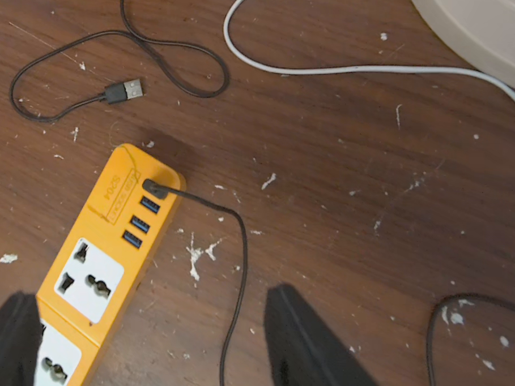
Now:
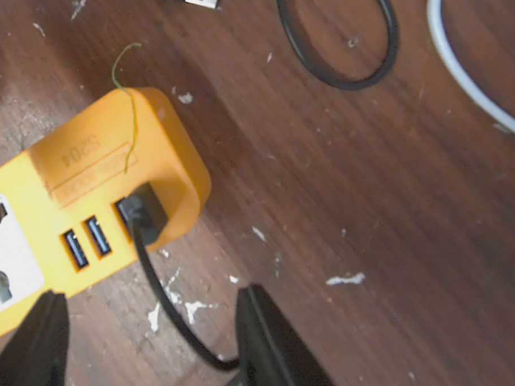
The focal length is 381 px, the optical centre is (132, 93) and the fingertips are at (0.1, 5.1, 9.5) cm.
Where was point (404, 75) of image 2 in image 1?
[236, 77]
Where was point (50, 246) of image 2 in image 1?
[118, 247]
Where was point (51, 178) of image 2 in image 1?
[103, 210]
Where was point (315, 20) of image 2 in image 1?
[189, 76]
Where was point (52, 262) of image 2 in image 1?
[123, 255]
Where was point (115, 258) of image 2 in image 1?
[153, 228]
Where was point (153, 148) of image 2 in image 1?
[146, 163]
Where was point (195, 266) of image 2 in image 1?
[199, 225]
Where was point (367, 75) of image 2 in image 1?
[222, 85]
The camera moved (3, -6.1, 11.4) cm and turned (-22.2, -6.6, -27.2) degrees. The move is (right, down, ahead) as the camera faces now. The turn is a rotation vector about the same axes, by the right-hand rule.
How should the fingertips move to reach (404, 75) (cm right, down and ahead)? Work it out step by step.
In image 1: (236, 77)
Lens distortion: small
Without the rotation = (236, 77) rotated by (22.2, 6.6, 27.2) degrees = (325, -10)
Parallax in y = -10 - 75 = -85 px
Pixels from centre = -10 - 93 = -103 px
Depth = (focal length * move down - pixels from centre * move ahead) / parallax = (381 * (-6.1) - (-103) * 11.4) / (-85) = (-2324.1 - (-1174.2)) / (-85) = -1149.9 / (-85) = 13.5 cm
Right of the camera = (x - centre x) * depth / focal length = (404 - 132) * 13.5 / 381 = 9.6 cm
Down from the camera = (y - centre y) * depth / focal length = (75 - 93) * 13.5 / 381 = -0.6 cm
Offset = (right, down, depth) - fingertips = (9.6, -0.6, 13.5) - (0.1, 5.1, 9.5) = (9.5, -5.7, 4.0) cm
Between the fingers? no
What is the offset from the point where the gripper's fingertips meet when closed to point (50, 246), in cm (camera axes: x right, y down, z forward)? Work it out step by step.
In image 1: (118, 247)
Lens distortion: small
Without the rotation = (118, 247) rotated by (22.2, 6.6, 27.2) degrees = (130, 85)
Parallax in y = 85 - 246 = -161 px
Pixels from centre = 85 - 93 = -8 px
Depth = (focal length * move down - pixels from centre * move ahead) / parallax = (381 * (-6.1) - (-8) * 11.4) / (-161) = (-2324.1 - (-91.2)) / (-161) = -2232.9 / (-161) = 13.9 cm
Right of the camera: about -3.0 cm
Down from the camera: about 5.2 cm
Offset = (right, down, depth) - fingertips = (-3.0, 5.2, 13.9) - (0.1, 5.1, 9.5) = (-3.1, 0.1, 4.4) cm
Between the fingers? no
